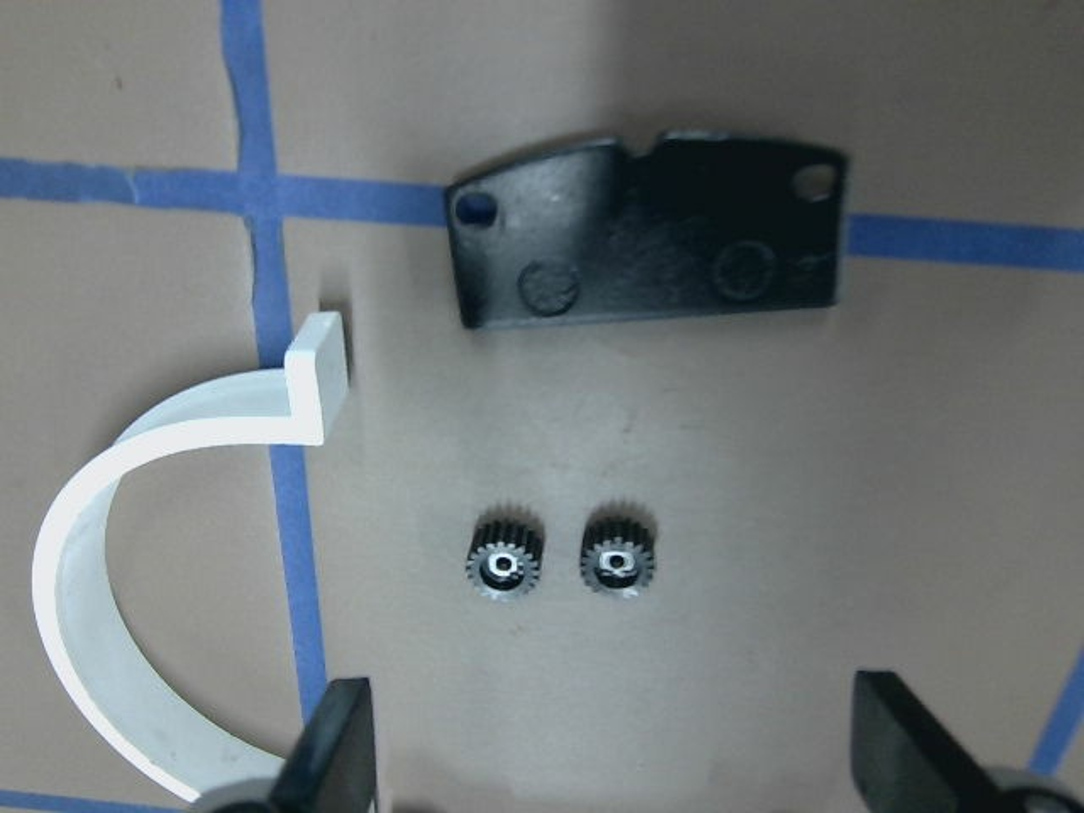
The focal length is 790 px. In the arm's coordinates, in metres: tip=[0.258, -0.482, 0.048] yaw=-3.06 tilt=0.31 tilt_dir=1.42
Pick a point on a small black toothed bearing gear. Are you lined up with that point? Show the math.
Small black toothed bearing gear: pixel (505, 549)
Spot straight below the gripper: (608, 522)
Error right in the picture ≈ -0.029 m
Error up in the picture ≈ -0.006 m
Picture right, in the arm's axes = (cos(yaw), sin(yaw)) = (cos(-3.06), sin(-3.06)) = (-0.997, -0.082)
Picture up, in the arm's axes = (-sin(yaw), cos(yaw)) = (0.082, -0.997)
Move = error right × picture right + error up × picture up = -0.029 × (-0.997, -0.082) + (-0.006) × (0.082, -0.997) = (0.028, 0.008) m
Goal = tip + move = (0.258, -0.482) + (0.028, 0.008) = (0.286, -0.474) m
Length of the move = √(0.028² + 0.008²) = 0.029 m
Lined up (within 0.02 m)? 0.029 ≥ 0.02, so no
